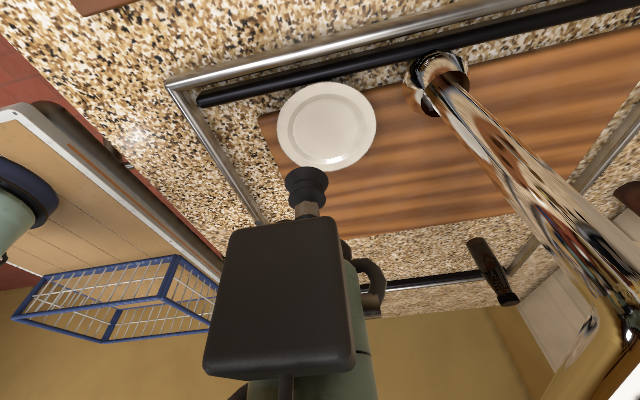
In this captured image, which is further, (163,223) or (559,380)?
(163,223)

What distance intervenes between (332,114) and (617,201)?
772 millimetres

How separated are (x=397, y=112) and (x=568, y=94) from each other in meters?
0.260

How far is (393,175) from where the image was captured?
471 millimetres

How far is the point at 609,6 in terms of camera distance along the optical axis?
28.4cm

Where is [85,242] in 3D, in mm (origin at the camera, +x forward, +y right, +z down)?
(574, -565, 102)

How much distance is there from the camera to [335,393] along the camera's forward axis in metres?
0.060

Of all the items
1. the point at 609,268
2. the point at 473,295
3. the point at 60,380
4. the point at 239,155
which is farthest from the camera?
the point at 60,380

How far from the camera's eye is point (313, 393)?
0.059 m

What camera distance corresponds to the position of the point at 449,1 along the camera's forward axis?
11.59 inches

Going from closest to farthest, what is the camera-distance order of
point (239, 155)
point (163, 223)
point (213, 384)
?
point (239, 155) → point (163, 223) → point (213, 384)

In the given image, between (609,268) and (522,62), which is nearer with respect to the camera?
(609,268)

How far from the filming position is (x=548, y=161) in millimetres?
462

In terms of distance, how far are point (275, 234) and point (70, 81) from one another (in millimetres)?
478

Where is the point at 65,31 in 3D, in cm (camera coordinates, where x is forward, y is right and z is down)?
(30.0, -32.0, -21.2)

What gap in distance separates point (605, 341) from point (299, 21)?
394 millimetres

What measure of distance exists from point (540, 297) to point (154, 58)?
1403 millimetres

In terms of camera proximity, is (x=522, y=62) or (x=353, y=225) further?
(x=353, y=225)

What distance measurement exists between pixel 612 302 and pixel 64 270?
1.031 m

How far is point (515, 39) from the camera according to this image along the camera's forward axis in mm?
327

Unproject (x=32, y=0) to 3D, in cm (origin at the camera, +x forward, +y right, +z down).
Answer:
(27.7, -33.4, -23.2)

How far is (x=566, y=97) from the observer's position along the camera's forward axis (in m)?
0.368

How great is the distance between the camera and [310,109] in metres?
0.360
